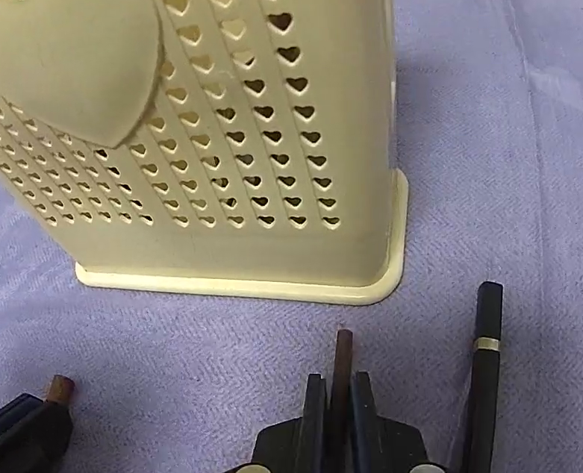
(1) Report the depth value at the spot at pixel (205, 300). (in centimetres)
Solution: 16.0 centimetres.
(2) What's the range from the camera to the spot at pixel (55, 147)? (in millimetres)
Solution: 115 millimetres.
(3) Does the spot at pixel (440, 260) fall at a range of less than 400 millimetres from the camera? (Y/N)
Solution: Y.
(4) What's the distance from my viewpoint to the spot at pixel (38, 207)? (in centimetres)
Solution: 14.5 centimetres.
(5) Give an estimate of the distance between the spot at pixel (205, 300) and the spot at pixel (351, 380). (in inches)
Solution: 2.6 inches.
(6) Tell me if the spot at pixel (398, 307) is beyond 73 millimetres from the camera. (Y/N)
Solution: Y.
